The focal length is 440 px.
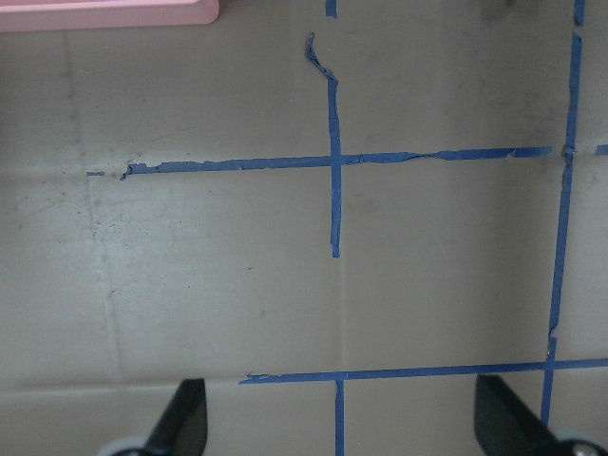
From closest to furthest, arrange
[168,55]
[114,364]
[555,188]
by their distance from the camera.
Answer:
[168,55]
[555,188]
[114,364]

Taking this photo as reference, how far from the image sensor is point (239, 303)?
475mm

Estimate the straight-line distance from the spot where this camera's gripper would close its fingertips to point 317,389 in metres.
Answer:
0.361

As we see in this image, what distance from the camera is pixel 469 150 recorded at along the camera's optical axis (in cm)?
44.6

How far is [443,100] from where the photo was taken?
435 millimetres

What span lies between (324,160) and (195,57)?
15.9 centimetres

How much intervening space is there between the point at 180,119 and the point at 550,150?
37.4 centimetres

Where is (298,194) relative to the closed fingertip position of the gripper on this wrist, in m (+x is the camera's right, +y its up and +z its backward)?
(-0.022, 0.092, -0.292)

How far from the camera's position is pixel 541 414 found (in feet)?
1.678

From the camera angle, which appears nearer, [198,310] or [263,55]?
[263,55]

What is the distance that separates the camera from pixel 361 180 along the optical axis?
450 mm

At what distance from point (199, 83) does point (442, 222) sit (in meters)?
0.283

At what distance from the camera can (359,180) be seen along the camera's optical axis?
0.450 m

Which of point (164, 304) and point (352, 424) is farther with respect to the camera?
point (352, 424)

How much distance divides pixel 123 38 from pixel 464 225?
0.387 metres

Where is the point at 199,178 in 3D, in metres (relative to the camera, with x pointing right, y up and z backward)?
(-0.111, 0.048, -0.446)

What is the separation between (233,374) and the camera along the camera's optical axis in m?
0.492

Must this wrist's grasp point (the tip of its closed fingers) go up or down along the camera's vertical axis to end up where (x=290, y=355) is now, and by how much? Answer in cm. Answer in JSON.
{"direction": "down", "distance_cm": 8.5}

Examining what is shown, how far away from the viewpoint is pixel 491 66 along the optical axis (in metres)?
0.429

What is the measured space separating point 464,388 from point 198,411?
0.442 metres

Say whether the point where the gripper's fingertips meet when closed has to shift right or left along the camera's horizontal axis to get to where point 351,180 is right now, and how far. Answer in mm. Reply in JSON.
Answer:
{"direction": "right", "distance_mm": 31}

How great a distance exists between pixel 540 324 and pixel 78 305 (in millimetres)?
506

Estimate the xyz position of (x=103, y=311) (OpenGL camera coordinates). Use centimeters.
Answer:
(-22.3, -9.3, -47.3)

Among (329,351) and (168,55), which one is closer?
(168,55)

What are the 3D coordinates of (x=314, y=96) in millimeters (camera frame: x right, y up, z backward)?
(5, 127, -432)

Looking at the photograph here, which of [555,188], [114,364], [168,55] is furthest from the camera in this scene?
[114,364]

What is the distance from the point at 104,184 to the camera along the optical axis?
44.5cm
